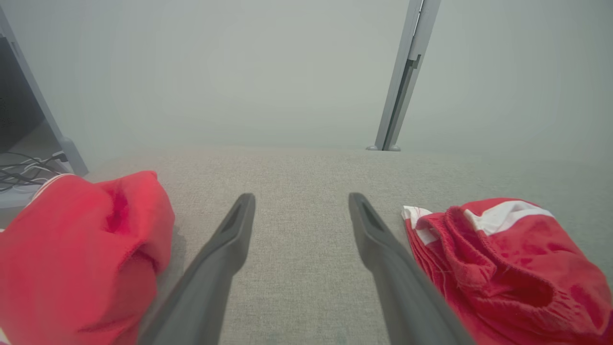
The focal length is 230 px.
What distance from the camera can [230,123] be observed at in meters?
0.68

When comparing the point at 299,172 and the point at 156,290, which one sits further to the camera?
the point at 299,172

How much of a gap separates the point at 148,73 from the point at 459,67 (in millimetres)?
817

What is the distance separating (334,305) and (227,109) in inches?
23.98

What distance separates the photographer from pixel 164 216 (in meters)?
0.18

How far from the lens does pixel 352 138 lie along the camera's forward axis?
72.5 cm

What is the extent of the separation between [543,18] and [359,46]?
0.46 meters

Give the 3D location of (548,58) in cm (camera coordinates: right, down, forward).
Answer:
(65.3, -33.7, 59.4)

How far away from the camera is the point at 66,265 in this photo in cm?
14.4

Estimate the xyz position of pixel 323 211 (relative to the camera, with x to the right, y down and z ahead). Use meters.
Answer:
(0.021, 0.033, 0.281)

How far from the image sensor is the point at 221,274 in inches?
2.70

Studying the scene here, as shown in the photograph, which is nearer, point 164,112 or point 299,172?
point 299,172

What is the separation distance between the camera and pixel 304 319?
7.13 inches

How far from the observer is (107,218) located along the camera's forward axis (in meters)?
0.18

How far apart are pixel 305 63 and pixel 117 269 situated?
23.29 inches

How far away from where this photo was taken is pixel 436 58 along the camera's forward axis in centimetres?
60.2

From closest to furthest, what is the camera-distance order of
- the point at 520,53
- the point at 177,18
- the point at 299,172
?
the point at 299,172 → the point at 177,18 → the point at 520,53

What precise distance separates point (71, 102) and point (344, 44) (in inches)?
29.92

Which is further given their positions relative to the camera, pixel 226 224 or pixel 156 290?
pixel 156 290

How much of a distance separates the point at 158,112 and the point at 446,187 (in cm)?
72.5

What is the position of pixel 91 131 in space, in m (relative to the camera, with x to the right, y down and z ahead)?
(-0.641, -0.154, 0.678)

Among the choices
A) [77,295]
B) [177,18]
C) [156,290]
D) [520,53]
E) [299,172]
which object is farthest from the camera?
[520,53]

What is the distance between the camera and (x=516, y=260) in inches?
7.17
